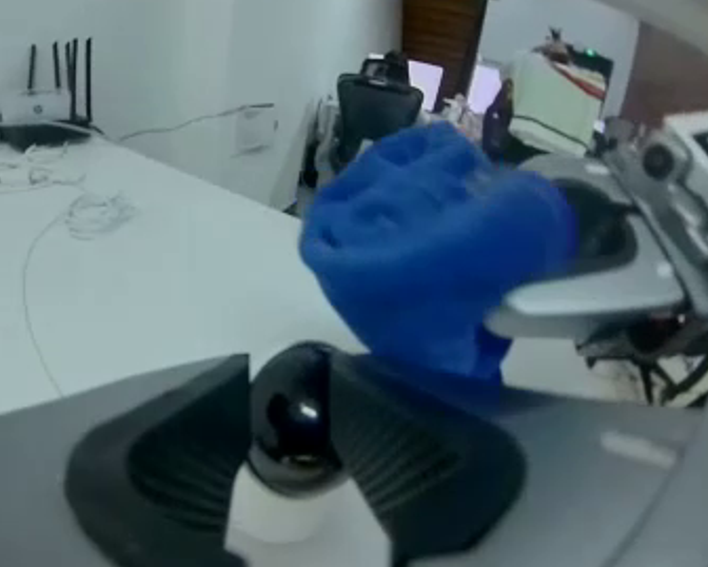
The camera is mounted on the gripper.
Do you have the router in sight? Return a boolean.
True

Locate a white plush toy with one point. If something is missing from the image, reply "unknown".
unknown

